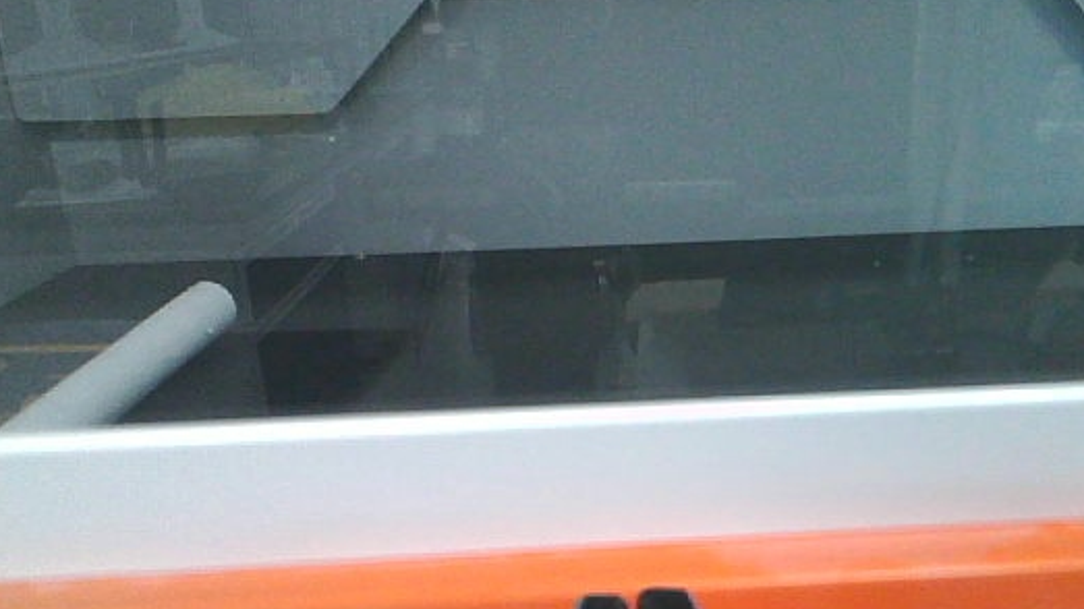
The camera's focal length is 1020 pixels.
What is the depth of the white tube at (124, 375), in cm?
59.5
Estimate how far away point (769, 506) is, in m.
0.26
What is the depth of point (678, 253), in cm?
89.1
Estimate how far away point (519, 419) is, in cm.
24.7
